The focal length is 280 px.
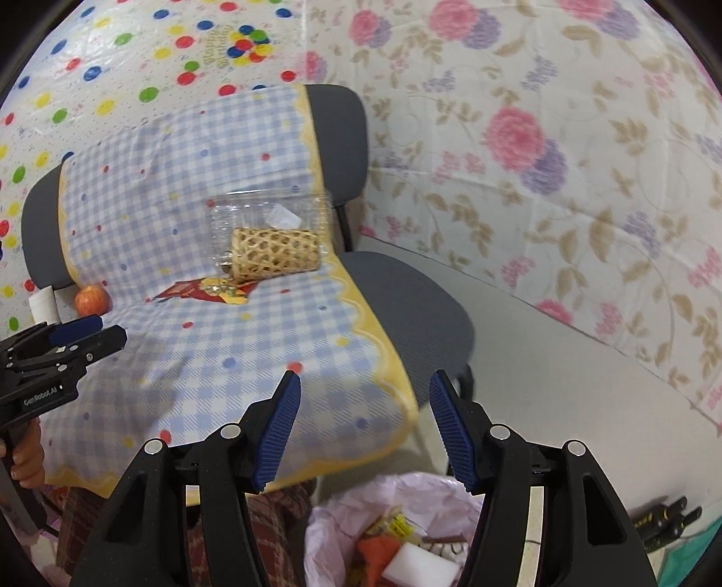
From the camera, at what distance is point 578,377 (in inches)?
15.29

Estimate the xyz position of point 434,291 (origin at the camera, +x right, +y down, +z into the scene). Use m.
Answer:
(0.092, -0.020, 0.353)

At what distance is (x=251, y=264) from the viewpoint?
38.8 cm

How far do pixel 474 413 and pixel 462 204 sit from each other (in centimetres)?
47.1

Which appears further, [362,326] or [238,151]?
[238,151]

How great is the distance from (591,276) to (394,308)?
322mm

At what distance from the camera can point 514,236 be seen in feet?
1.36

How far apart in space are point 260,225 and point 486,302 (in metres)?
0.46

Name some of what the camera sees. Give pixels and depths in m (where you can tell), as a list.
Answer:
- white roll (43, 307)
- blue-and-white checked cloth (216, 361): 0.259 m
- white block (424, 564)
- pink-lined trash bin (342, 519): 0.290 m

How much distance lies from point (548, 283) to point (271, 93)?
2.008ft

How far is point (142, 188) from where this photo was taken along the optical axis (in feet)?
1.13

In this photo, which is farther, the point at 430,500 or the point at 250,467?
the point at 430,500

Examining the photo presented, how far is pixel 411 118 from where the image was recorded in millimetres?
466

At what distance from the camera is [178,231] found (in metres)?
0.42

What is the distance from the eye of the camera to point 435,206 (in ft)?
1.71

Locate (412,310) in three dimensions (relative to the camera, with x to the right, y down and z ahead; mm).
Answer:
(57, 4, 323)

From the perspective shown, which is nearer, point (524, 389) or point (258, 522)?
point (258, 522)

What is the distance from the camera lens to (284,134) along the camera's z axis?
16.58 inches
